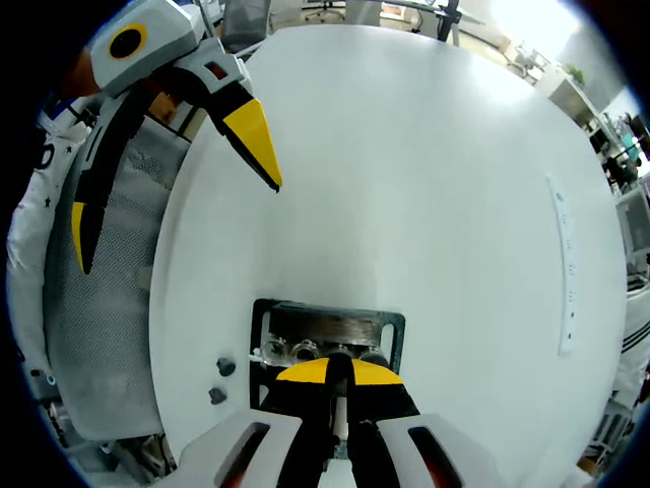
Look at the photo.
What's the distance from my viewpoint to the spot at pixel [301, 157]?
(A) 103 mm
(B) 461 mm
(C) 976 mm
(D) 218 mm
(D)
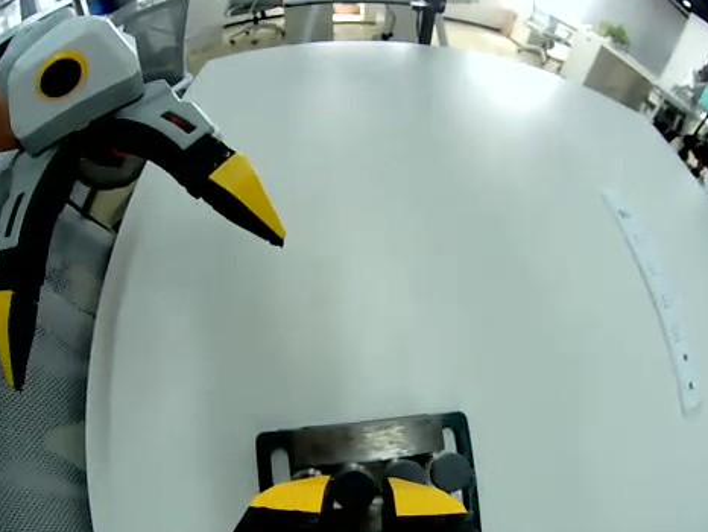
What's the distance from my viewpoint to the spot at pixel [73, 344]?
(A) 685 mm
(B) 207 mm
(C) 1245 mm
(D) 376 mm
(B)
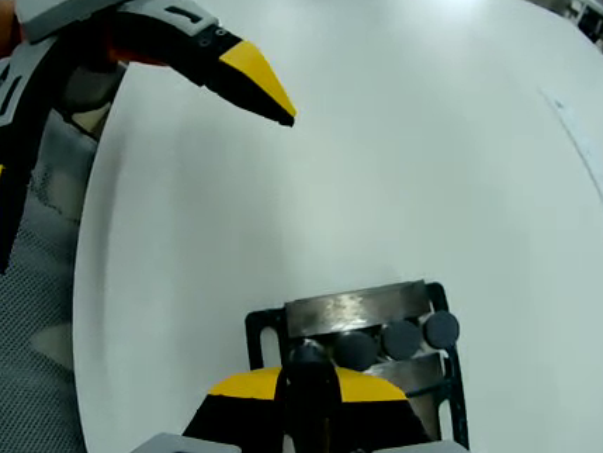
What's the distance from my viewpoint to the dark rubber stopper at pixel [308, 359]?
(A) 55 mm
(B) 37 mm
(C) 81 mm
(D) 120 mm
(D)
